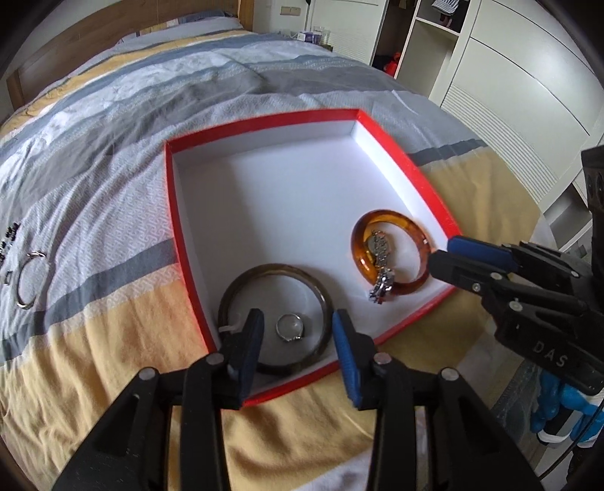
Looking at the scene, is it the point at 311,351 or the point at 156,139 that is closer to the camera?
the point at 311,351

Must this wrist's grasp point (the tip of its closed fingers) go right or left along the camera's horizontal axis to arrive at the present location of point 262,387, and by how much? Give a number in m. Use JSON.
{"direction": "left", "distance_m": 0.022}

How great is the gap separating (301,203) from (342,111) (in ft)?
0.393

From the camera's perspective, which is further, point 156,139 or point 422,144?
point 422,144

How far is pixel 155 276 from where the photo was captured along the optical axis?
144 mm

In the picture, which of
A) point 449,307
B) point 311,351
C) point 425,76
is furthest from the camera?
point 425,76

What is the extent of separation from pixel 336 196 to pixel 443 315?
14.0 cm

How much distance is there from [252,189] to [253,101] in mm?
159

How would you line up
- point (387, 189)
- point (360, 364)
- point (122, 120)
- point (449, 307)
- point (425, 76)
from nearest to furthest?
point (360, 364) < point (449, 307) < point (387, 189) < point (122, 120) < point (425, 76)

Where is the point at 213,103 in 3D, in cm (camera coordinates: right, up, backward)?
(-12.2, 21.5, -26.2)

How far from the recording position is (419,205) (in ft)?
0.644

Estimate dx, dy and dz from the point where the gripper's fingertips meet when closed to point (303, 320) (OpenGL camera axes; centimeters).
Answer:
(0.3, -0.9, -2.0)

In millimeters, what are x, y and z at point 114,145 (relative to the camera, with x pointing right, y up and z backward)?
(-250, 148, -212)

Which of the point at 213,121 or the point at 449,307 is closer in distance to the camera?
the point at 449,307

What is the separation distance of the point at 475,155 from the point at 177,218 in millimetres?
438

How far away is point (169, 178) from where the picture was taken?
0.146 meters

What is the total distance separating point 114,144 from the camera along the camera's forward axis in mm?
213

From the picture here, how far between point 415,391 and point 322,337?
0.086 meters

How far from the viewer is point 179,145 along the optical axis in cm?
16.6

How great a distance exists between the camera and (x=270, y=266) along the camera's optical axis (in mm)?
160

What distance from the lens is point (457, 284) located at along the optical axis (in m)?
0.111

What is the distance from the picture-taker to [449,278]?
0.389 feet

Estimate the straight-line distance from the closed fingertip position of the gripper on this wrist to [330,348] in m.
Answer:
0.036

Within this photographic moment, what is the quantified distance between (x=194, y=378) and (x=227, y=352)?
0.064 ft

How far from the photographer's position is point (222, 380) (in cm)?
6.8

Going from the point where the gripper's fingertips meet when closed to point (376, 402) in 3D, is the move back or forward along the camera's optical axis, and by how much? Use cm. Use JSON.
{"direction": "back", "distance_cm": 6.7}

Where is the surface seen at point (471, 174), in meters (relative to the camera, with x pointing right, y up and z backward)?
(0.252, 0.116, -0.255)
